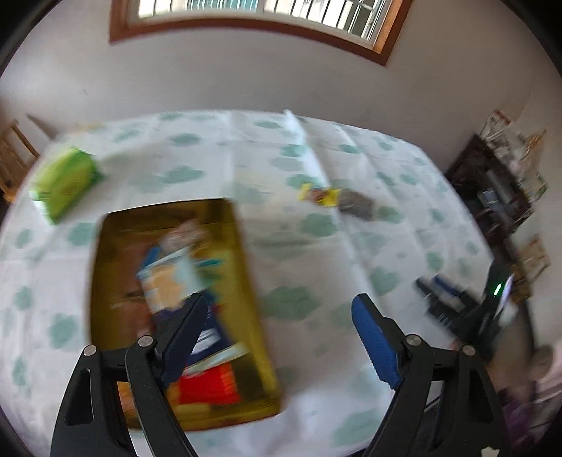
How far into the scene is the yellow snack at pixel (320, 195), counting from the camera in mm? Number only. 337
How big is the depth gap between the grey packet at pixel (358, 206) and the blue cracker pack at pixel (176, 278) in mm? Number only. 142
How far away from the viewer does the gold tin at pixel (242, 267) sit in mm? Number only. 223
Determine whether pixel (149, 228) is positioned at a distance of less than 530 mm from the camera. Yes
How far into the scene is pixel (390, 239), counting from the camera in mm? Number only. 347
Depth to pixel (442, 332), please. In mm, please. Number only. 261
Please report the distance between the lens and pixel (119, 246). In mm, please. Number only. 222
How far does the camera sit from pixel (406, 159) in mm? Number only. 569
